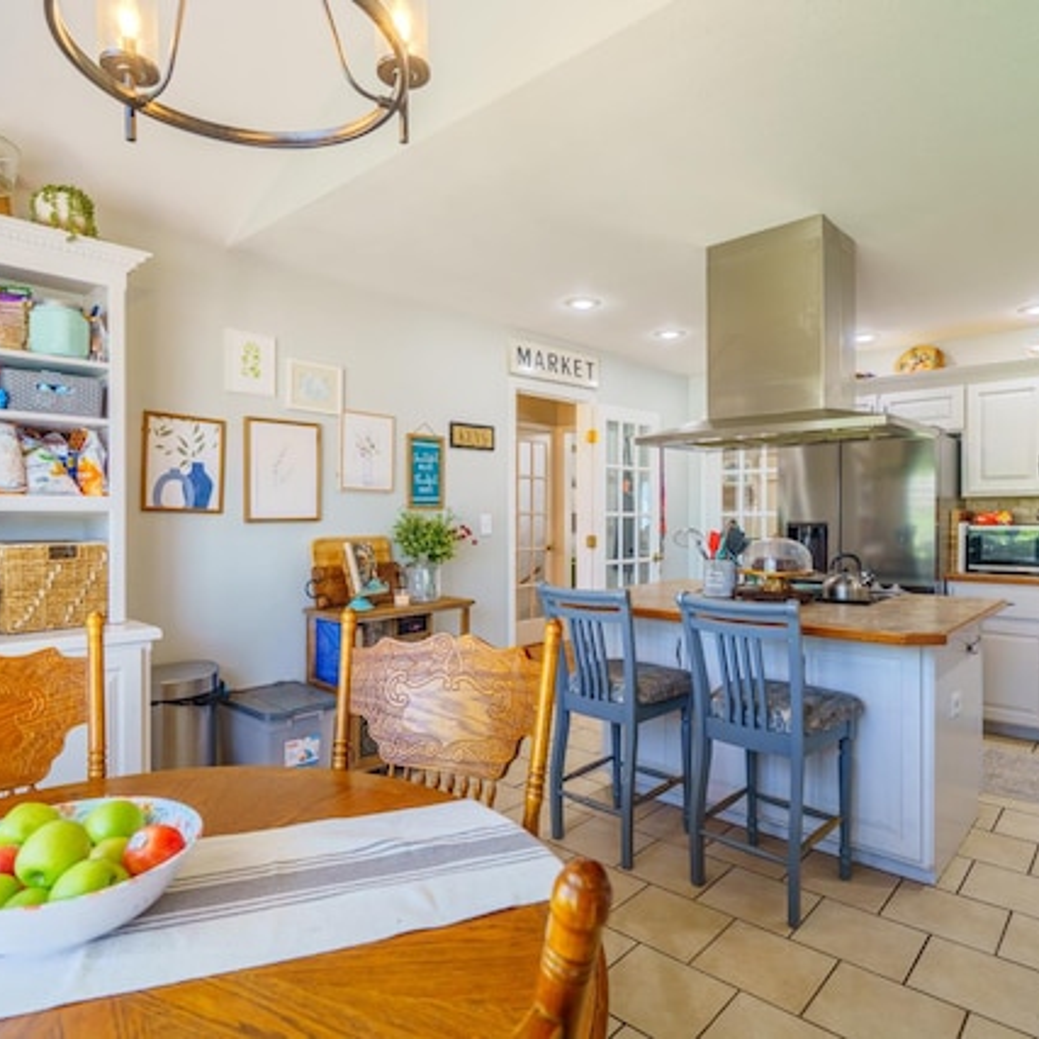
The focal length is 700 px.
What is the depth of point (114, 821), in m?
0.904
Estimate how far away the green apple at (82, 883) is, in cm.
77.6
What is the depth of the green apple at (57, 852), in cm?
79.7
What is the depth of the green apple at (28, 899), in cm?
77.7
